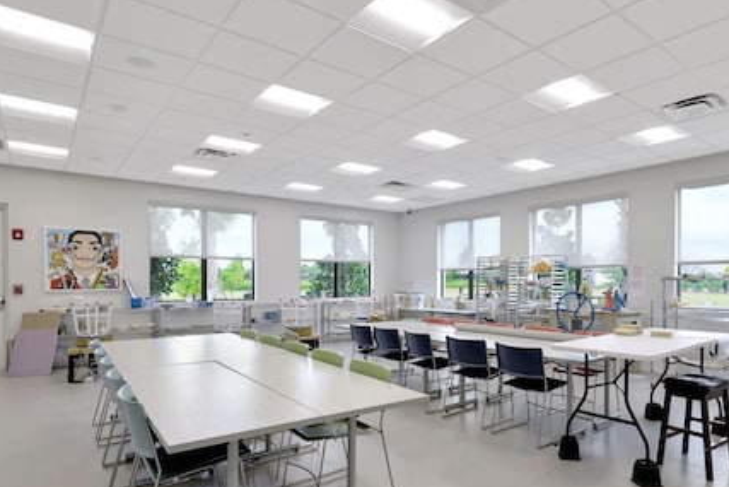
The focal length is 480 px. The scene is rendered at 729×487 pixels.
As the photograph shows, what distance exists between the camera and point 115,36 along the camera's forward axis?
12.5 ft

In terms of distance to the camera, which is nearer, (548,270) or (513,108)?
(513,108)

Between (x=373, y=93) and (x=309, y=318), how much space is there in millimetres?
6753

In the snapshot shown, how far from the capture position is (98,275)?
8.62 meters

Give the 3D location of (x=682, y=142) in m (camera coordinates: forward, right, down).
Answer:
(5.61, 4.00, -1.27)

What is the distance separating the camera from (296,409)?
2.44m

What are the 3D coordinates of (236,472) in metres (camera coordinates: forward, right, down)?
(2.21, -0.58, 1.06)

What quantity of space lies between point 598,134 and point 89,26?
16.1ft

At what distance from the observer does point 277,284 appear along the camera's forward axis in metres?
10.2

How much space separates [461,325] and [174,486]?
12.1ft

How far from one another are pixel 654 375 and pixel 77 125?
7.85 m

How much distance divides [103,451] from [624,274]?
7116 millimetres

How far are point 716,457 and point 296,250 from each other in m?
8.49

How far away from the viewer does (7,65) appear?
14.5 ft

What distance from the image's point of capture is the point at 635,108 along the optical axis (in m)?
4.61

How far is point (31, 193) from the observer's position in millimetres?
8300

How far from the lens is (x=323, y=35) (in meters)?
3.62

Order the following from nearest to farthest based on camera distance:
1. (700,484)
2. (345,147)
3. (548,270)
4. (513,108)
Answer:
(700,484) < (513,108) < (345,147) < (548,270)

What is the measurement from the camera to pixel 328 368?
354 centimetres

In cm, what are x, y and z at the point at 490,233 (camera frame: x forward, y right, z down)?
(981, 270, -20)

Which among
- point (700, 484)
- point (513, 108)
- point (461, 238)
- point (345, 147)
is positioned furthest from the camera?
point (461, 238)

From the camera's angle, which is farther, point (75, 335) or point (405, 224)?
point (405, 224)

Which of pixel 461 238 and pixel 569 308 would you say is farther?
pixel 461 238
